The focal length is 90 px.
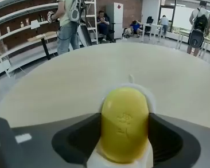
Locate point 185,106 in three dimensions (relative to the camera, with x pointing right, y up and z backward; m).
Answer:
(0.203, -0.067, -0.165)

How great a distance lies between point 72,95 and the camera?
24.4 centimetres

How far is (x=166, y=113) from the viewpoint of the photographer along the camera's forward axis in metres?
0.166

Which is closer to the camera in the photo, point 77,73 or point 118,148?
point 118,148

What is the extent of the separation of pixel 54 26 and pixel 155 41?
4055mm

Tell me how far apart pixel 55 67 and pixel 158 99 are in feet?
1.349

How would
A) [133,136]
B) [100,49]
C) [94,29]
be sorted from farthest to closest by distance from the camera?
[94,29], [100,49], [133,136]

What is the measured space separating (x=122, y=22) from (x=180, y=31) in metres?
3.059

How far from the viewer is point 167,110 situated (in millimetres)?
171

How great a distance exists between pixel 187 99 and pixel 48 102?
384 millimetres

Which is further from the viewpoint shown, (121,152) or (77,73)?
(77,73)

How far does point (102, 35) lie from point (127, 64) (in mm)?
3397

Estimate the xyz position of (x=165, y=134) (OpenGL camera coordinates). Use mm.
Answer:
(50, -48, -62)

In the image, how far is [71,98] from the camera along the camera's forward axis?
237 millimetres

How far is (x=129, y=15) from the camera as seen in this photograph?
3782mm

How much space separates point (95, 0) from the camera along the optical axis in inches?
80.54

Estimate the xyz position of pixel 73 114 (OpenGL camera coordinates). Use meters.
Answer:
(-0.073, -0.069, -0.199)

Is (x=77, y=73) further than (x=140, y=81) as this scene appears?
Yes

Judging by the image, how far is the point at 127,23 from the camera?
4.028m

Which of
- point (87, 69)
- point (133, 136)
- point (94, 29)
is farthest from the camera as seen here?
point (94, 29)

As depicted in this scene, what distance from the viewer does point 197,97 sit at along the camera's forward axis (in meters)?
0.171

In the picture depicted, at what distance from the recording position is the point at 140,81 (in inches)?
10.25

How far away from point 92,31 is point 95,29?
0.198 meters
